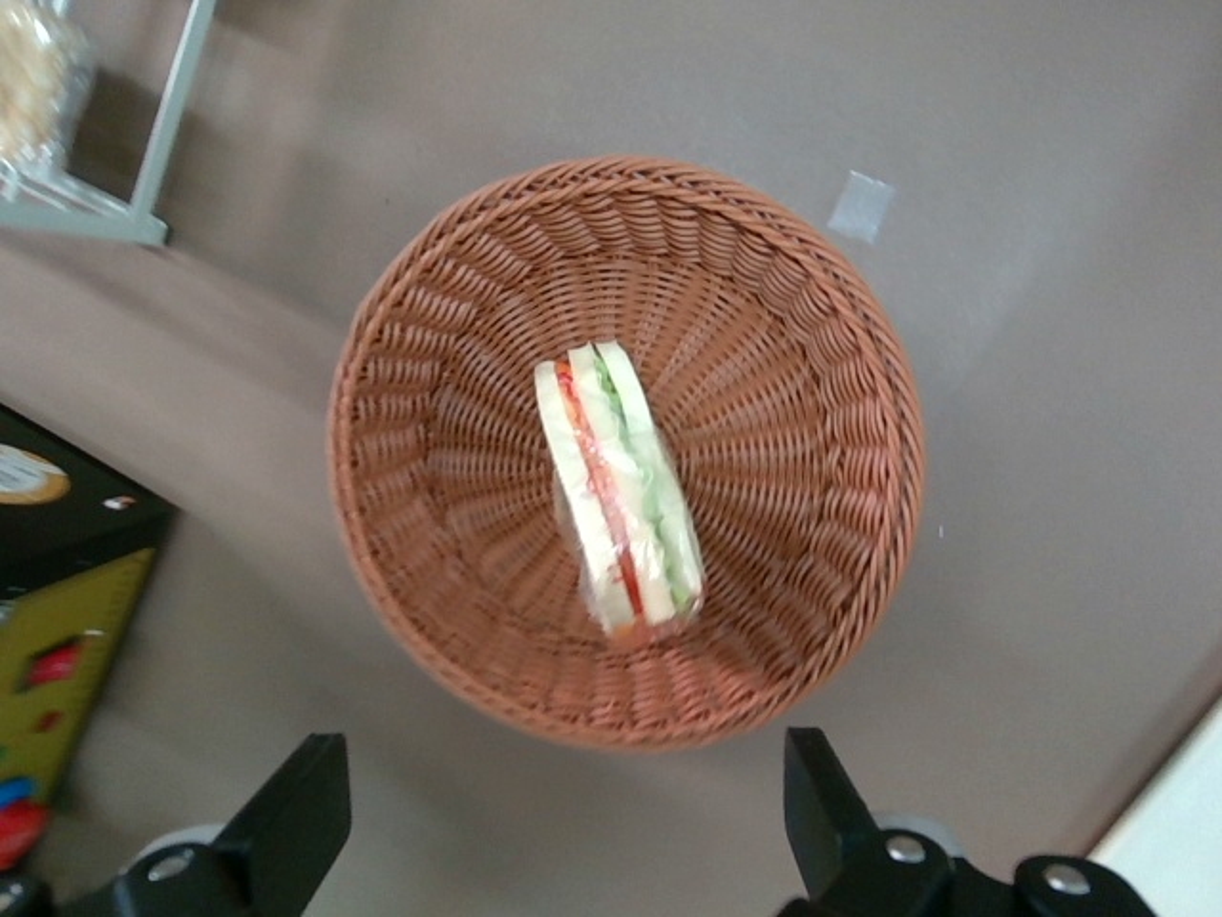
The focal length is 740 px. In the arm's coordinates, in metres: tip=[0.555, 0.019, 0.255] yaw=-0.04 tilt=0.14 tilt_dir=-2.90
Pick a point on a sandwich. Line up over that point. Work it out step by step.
Sandwich: pixel (615, 490)
Spot straight below the gripper: (633, 519)
Gap right in the image ≈ -0.008 m
Gap up in the image ≈ 0.011 m
Image right, in the arm's axes = (cos(yaw), sin(yaw)) = (cos(-0.04), sin(-0.04)) = (0.999, -0.040)
Image up, in the arm's axes = (-sin(yaw), cos(yaw)) = (0.040, 0.999)
Move = gap right × image right + gap up × image up = -0.008 × (0.999, -0.040) + 0.011 × (0.040, 0.999) = (-0.008, 0.011) m
Goal = tip + move = (0.555, 0.019) + (-0.008, 0.011) = (0.547, 0.030) m
Length of the move = √((-0.008)² + 0.011²) = 0.014 m
Lined up before the move (within 0.02 m)? 0.014 < 0.02, so yes
